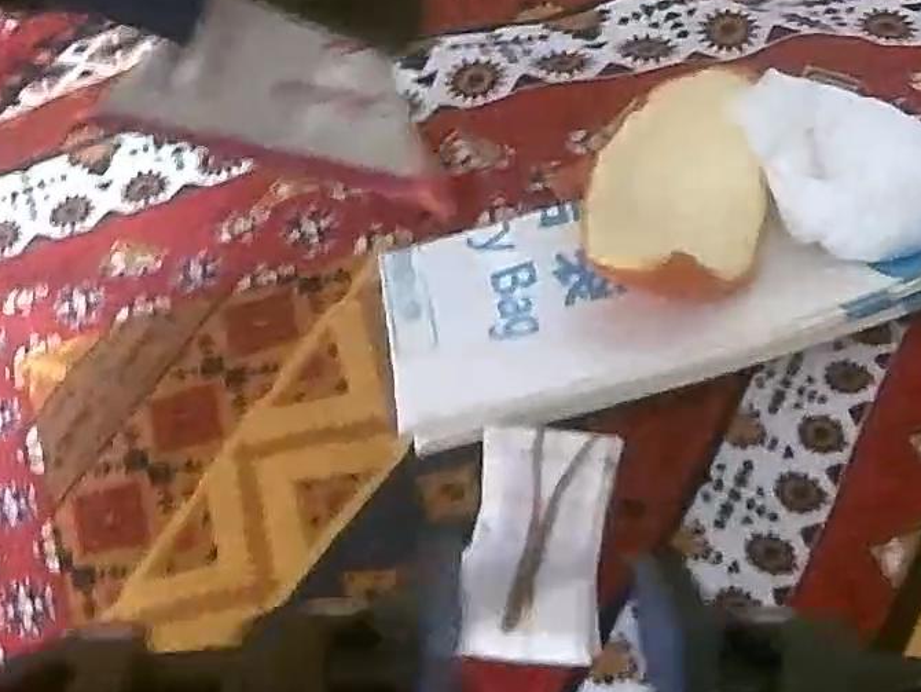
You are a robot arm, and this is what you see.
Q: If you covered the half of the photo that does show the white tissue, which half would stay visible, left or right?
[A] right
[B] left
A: B
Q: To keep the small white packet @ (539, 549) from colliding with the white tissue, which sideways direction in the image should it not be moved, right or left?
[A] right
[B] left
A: A
